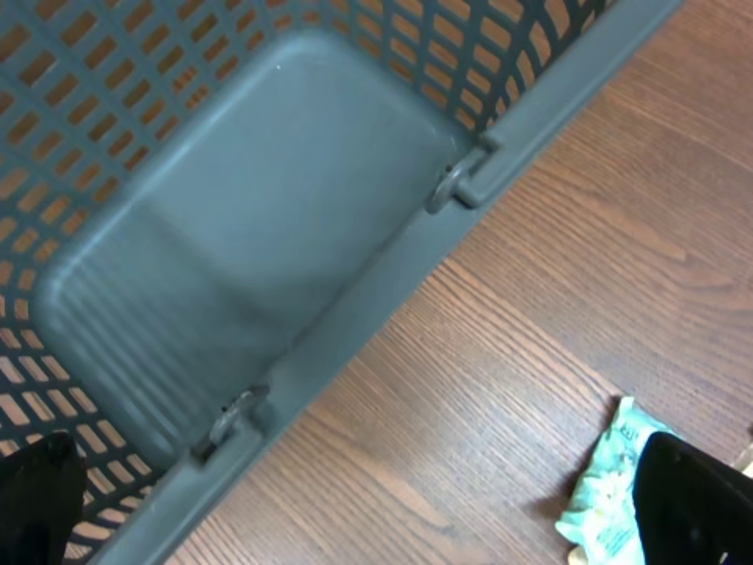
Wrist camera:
[request] What's the depth to the grey plastic lattice basket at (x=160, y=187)?
[reply] 45.0 centimetres
[request] How far must I translate sideways so my jaws align with the grey plastic lattice basket?
[reply] left 15.5 centimetres
